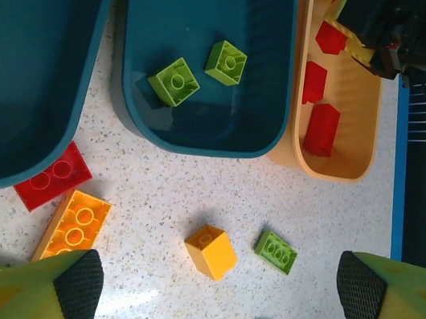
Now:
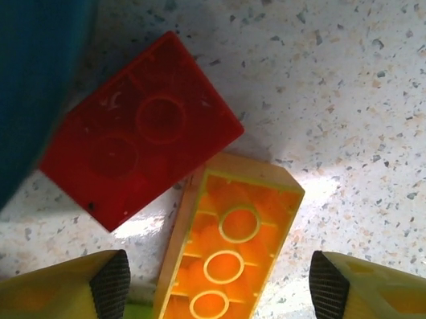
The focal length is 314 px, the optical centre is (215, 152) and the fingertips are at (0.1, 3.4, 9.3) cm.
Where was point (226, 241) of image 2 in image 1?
[77, 223]
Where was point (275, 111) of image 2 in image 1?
[104, 177]
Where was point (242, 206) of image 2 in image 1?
[87, 207]
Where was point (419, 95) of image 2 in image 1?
[162, 179]
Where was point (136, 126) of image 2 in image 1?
[52, 170]
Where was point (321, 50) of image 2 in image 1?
[124, 156]
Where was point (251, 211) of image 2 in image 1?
[90, 211]
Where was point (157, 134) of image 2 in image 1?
[59, 174]
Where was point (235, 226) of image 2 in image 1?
[82, 217]
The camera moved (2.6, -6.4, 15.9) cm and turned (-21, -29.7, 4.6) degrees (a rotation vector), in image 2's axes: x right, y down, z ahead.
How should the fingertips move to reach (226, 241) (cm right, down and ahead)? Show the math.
In image 1: (77, 223)
Lens distortion: small
Without the rotation = (77, 223) rotated by (21, 29.7, -4.6) degrees = (251, 107)
Disparity in y = 107 - 241 = -134 px
Pixels from centre = 107 - 152 = -45 px
Depth = (focal length * move down - pixels from centre * move ahead) / disparity = (314 * (-6.4) - (-45) * 15.9) / (-134) = (-2009.6 - (-715.5)) / (-134) = -1294.1 / (-134) = 9.7 cm
Right of the camera = (x - centre x) * depth / focal length = (226 - 215) * 9.7 / 314 = 0.3 cm
Down from the camera = (y - centre y) * depth / focal length = (241 - 152) * 9.7 / 314 = 2.7 cm
From the fingertips = (right, down, depth) - fingertips = (0.3, 2.7, 9.7) - (0.1, 3.4, 9.3) = (0.2, -0.7, 0.4) cm
Between the fingers? maybe
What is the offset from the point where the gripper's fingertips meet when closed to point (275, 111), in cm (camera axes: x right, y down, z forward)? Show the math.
In image 1: (104, 177)
Lens distortion: small
Without the rotation = (104, 177) rotated by (21, 29.7, -4.6) degrees = (270, 60)
Disparity in y = 60 - 111 = -51 px
Pixels from centre = 60 - 152 = -92 px
Depth = (focal length * move down - pixels from centre * move ahead) / disparity = (314 * (-6.4) - (-92) * 15.9) / (-51) = (-2009.6 - (-1462.8)) / (-51) = -546.8 / (-51) = 10.7 cm
Right of the camera = (x - centre x) * depth / focal length = (275 - 215) * 10.7 / 314 = 2.0 cm
Down from the camera = (y - centre y) * depth / focal length = (111 - 152) * 10.7 / 314 = -1.4 cm
From the fingertips = (right, down, depth) - fingertips = (2.0, -1.4, 10.7) - (0.1, 3.4, 9.3) = (1.9, -4.8, 1.4) cm
Between the fingers? no
